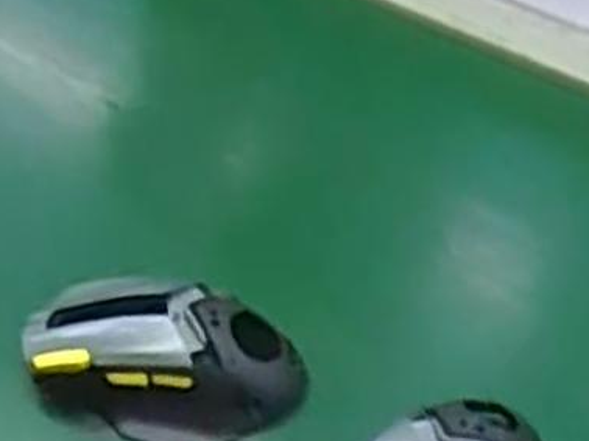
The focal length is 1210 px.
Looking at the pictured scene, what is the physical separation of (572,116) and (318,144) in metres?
0.236

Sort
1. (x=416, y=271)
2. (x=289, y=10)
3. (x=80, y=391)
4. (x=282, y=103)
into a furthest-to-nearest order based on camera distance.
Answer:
1. (x=416, y=271)
2. (x=282, y=103)
3. (x=289, y=10)
4. (x=80, y=391)

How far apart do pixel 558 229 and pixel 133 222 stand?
0.372 m

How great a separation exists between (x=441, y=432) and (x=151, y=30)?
49.9 centimetres

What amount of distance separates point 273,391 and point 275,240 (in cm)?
54.0

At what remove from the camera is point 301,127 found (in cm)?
95.6

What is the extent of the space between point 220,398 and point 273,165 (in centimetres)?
49.8

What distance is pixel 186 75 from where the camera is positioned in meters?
0.935

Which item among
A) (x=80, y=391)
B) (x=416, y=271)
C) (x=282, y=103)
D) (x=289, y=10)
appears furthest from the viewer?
(x=416, y=271)

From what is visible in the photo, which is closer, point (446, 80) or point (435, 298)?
point (446, 80)

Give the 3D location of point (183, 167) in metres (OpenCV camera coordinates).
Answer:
(-0.094, -0.045, 1.031)

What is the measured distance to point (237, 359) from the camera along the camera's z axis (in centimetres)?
52.3

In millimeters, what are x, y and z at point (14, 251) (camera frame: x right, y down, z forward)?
(-247, 28, 1087)

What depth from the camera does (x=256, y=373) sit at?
0.526 meters

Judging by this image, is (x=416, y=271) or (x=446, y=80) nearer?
(x=446, y=80)

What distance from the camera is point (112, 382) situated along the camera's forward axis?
0.507 metres

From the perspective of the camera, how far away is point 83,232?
1.063 meters

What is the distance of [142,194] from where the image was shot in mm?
1050

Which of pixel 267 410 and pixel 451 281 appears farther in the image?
pixel 451 281

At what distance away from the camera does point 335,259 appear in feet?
3.467

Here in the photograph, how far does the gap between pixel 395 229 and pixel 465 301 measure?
0.285ft

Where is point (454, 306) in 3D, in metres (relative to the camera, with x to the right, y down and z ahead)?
(0.136, 0.073, 1.029)

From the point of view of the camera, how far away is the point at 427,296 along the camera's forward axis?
41.01 inches
